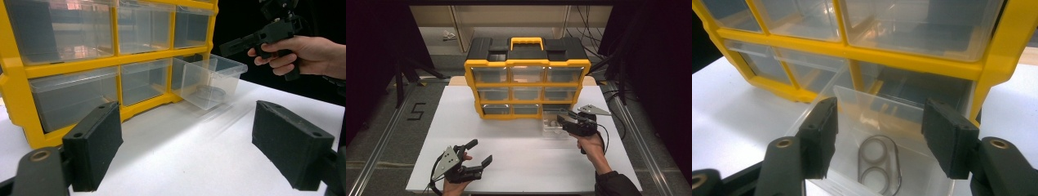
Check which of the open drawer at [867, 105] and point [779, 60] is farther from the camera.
point [779, 60]

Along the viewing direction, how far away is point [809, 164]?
7.4 cm

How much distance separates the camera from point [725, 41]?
28.4 cm

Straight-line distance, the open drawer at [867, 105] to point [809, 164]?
9.9 cm

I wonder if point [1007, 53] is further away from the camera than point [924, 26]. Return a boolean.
false

